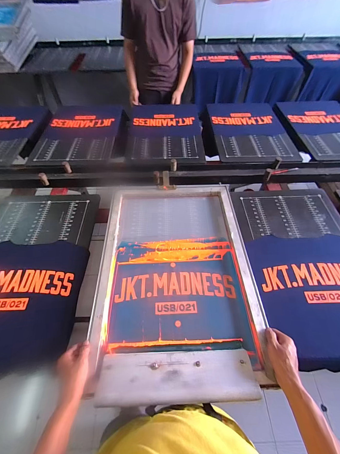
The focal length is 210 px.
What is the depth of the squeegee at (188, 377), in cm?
47.3
